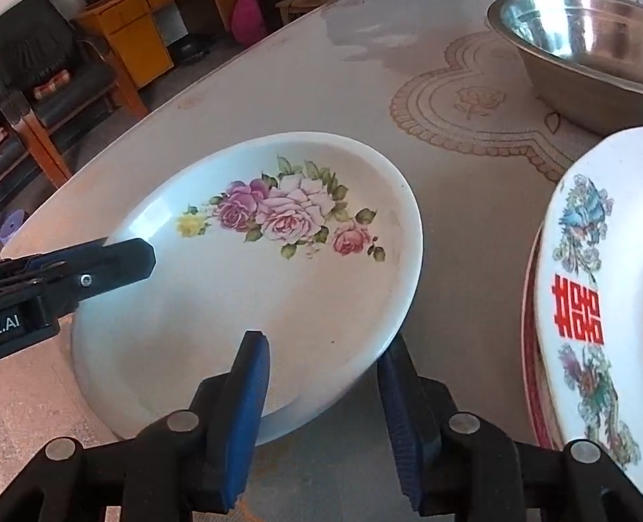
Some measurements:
Between the spot at 196,77 and the spot at 68,402, the greater distance from the camera belongs to the spot at 196,77.
Between the spot at 612,473 and the spot at 144,334, the greater distance from the camera belongs to the spot at 144,334.
Between the spot at 70,265 and the spot at 201,170, the greater distance from the camera belongs to the spot at 201,170.
The spot at 68,402 lies at a distance from the spot at 612,473 of about 207 mm.
